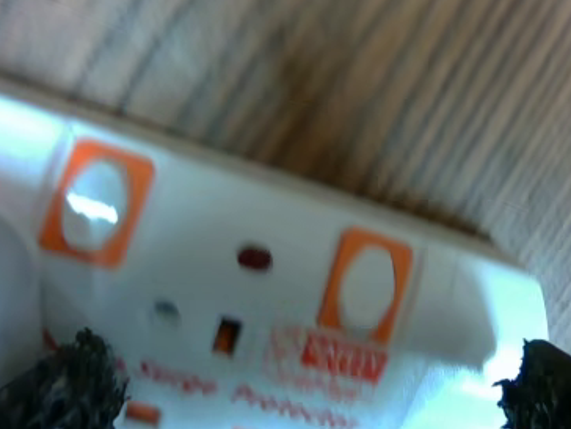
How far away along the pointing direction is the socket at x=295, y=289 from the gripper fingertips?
0.4 inches
